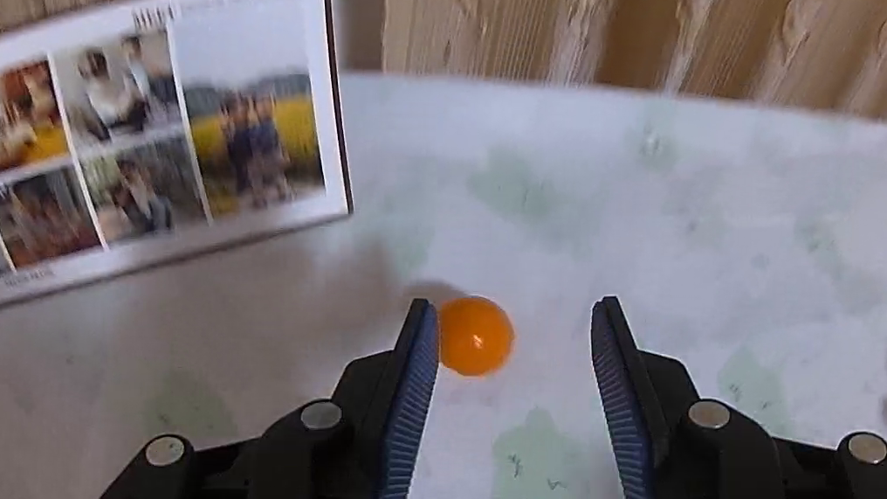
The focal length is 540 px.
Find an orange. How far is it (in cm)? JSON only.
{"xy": [474, 326], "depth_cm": 22.2}
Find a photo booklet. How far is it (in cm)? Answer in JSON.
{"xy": [115, 137], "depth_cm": 21.2}
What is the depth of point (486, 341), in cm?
22.2
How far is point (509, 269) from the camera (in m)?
0.293
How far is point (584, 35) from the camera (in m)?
0.550
